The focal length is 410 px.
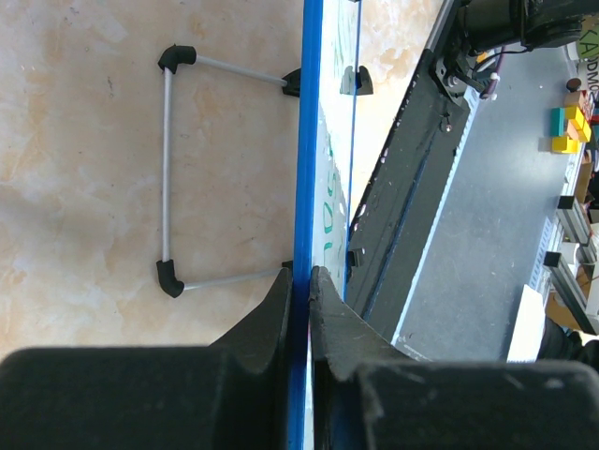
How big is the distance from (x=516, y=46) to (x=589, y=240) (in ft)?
1.738

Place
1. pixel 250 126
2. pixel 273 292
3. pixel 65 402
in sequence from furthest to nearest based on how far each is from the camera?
pixel 250 126 → pixel 273 292 → pixel 65 402

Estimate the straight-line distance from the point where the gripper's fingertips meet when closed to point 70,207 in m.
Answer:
0.150

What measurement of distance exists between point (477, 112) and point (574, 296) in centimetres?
51.7

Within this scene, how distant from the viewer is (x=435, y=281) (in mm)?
487

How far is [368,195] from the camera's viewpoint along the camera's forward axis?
0.397 m

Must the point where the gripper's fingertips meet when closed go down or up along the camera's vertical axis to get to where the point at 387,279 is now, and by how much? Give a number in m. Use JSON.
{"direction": "down", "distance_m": 0.038}

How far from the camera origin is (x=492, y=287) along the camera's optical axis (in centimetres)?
60.2

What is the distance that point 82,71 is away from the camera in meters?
0.222

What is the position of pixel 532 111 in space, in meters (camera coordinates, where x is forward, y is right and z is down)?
(0.667, 0.388, -0.190)

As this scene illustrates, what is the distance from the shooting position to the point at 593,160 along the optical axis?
96.1 cm

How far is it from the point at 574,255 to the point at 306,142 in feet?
2.911

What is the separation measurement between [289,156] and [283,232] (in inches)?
2.41

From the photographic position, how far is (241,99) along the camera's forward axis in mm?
292

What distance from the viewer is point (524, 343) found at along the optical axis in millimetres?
687

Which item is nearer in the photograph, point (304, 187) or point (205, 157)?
point (304, 187)

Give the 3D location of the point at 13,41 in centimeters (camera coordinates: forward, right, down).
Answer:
(20.0, -14.3, -9.1)

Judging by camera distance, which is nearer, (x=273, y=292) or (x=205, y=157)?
(x=273, y=292)

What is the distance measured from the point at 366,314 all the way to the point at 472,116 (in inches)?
12.02

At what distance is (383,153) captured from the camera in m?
0.410

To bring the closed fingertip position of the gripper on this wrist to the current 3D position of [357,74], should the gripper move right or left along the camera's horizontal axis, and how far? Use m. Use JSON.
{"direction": "right", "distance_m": 0.045}

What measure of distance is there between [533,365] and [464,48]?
0.528 meters

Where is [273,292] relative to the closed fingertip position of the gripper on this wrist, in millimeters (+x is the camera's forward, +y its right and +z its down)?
(-35, -8, 0)

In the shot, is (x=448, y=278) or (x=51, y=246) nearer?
(x=51, y=246)

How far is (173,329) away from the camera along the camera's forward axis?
0.269 metres

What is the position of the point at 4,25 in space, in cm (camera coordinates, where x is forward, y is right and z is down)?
(19.7, -14.5, -9.8)

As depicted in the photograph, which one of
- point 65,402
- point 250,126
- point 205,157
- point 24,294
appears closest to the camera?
point 65,402
